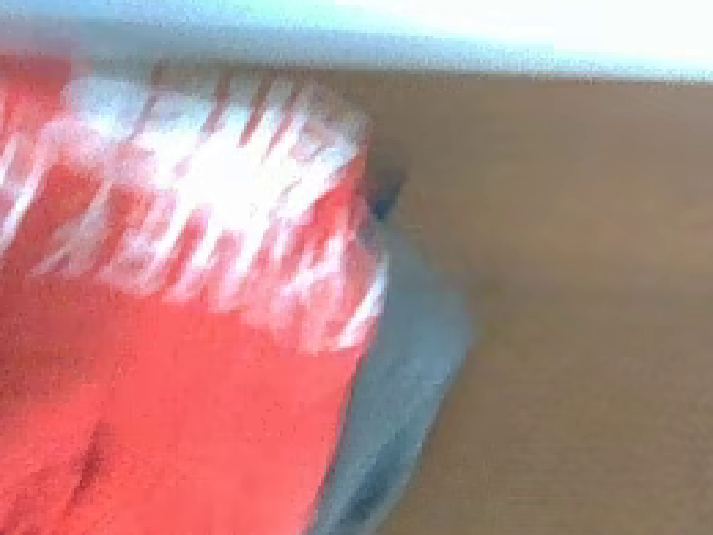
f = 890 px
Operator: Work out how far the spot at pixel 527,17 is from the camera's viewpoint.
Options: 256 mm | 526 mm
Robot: 526 mm
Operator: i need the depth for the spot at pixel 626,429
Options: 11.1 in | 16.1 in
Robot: 16.1 in
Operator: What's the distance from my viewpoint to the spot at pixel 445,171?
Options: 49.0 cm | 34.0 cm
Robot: 49.0 cm
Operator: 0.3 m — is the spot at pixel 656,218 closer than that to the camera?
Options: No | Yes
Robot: No
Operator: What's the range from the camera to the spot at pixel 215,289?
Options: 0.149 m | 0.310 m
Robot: 0.310 m
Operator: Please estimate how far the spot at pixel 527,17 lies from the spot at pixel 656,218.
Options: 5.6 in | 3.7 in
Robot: 5.6 in
